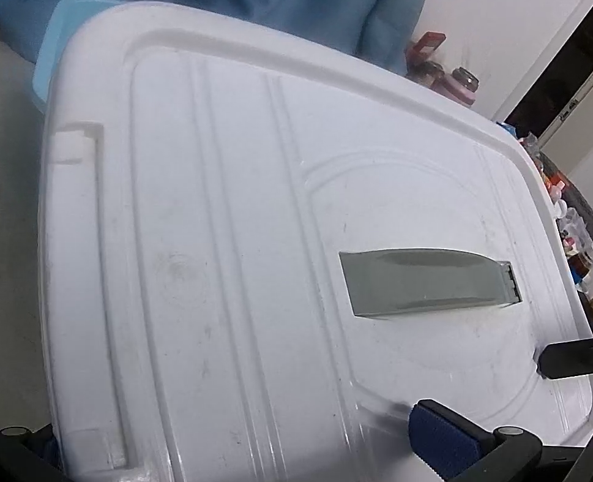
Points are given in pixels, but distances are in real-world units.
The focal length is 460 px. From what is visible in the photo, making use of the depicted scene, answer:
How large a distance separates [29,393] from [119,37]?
1.037ft

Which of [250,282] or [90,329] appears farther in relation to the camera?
[250,282]

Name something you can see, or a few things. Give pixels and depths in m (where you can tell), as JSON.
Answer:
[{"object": "large white lid", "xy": [248, 237], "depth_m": 0.145}, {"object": "light-blue bin", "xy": [50, 54]}, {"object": "grey recessed handle", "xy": [425, 285], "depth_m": 0.177}]

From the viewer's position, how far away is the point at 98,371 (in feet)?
0.333

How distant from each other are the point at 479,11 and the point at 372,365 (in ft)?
4.032

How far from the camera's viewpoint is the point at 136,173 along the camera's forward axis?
0.135 metres

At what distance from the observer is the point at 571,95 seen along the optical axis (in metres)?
2.011

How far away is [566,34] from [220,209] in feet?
5.378

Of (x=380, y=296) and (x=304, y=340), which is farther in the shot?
(x=380, y=296)

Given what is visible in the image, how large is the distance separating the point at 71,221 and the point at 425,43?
1.126 meters

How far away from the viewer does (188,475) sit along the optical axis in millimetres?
101

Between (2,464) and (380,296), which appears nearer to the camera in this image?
(2,464)

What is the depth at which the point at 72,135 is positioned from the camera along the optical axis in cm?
12.7

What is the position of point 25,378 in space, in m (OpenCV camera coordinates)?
(-0.235, 0.115, 0.334)

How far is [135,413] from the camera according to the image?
0.334ft

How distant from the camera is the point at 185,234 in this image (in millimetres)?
134

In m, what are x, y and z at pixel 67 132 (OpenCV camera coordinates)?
(-0.070, -0.035, 0.127)

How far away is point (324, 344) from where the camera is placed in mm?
143
